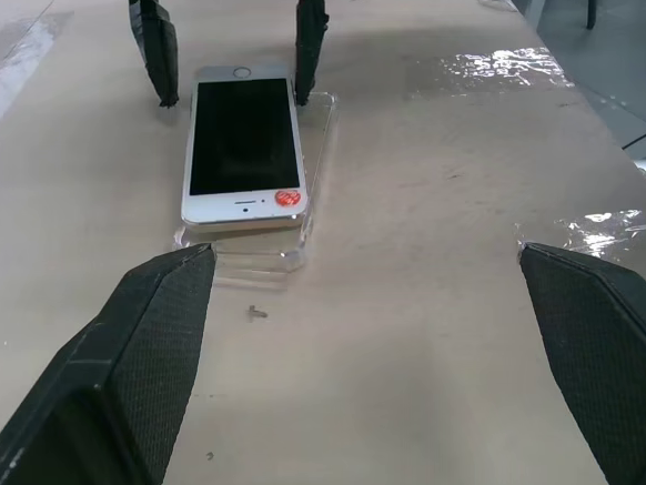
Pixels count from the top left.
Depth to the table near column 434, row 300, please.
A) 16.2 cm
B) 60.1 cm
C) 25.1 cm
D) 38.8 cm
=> A) 16.2 cm
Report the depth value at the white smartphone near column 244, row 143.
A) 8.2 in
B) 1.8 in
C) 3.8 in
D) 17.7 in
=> A) 8.2 in
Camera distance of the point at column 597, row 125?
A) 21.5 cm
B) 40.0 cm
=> A) 21.5 cm
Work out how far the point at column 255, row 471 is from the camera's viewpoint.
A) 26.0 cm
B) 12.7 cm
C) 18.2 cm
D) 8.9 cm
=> B) 12.7 cm
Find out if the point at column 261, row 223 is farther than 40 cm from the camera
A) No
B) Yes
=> A) No
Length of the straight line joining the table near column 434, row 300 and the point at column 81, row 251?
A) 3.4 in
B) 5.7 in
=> B) 5.7 in
